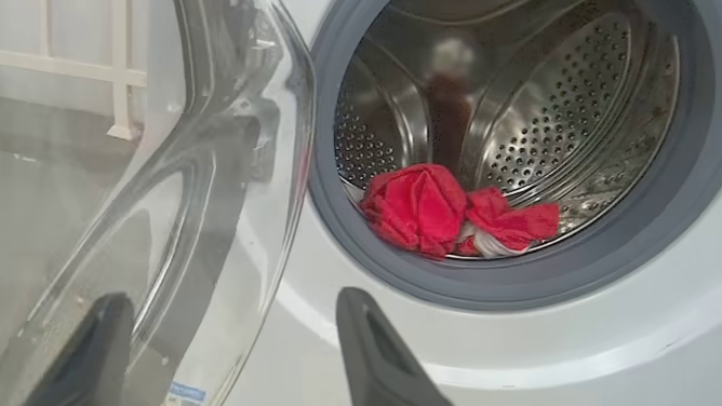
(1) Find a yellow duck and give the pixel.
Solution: I don't see a yellow duck.
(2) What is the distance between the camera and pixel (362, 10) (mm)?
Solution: 395 mm
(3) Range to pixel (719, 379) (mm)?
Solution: 511 mm
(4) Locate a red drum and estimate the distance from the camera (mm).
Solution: I'd need a view that shows the red drum, and this one doesn't.
